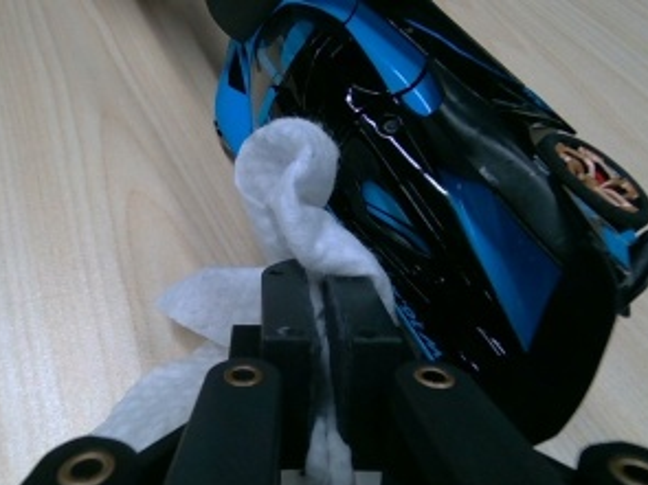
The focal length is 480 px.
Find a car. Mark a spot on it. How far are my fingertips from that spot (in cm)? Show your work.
Where the fingertips would meet: at (300, 291), depth ≈ 11.2 cm
Car: at (497, 213), depth ≈ 9.2 cm
Forward = object depth - fingertip depth = 9.2 - 11.2 = -2.0 cm
Right of the fingertips ≈ 3.6 cm
Down from the fingertips ≈ -1.6 cm
Total distance = √(forward² + right² + down²) = √((-2.0)² + 3.6² + (-1.6)²) = 4.4 cm
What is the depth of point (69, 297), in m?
0.131
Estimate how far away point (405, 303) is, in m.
0.095
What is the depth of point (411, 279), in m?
0.092
